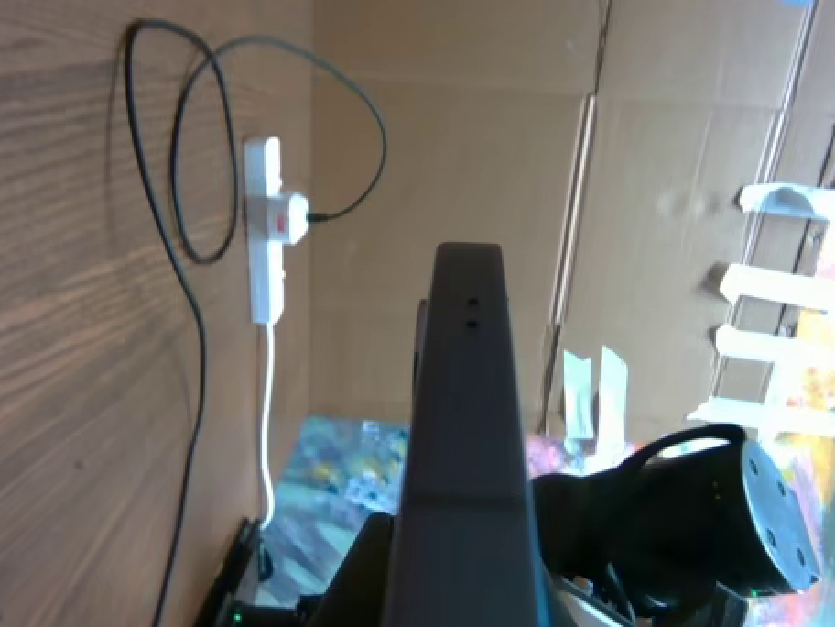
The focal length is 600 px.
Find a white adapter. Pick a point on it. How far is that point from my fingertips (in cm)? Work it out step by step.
Where the fingertips would meet: pixel (412, 542), depth ≈ 9.5 cm
White adapter: pixel (277, 211), depth ≈ 62.7 cm
Forward = object depth − fingertip depth = 62.7 − 9.5 = 53.2 cm
Right of the fingertips ≈ -14.8 cm
Down from the fingertips ≈ -16.0 cm
Distance = √(forward² + right² + down²) = √(53.2² + (-14.8)² + (-16.0)²) = 57.5 cm
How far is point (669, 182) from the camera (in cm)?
96.3
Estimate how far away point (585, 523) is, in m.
0.26
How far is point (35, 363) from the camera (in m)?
0.30
